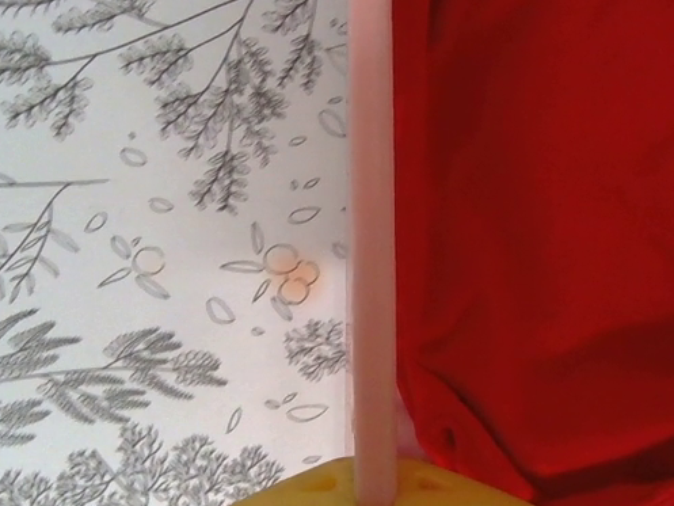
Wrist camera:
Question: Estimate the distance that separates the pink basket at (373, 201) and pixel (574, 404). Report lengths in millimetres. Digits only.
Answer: 116

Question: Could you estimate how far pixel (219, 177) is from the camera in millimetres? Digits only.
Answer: 154

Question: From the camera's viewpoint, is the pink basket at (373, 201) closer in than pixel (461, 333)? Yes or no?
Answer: Yes

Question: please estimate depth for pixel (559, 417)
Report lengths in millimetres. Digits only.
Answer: 153

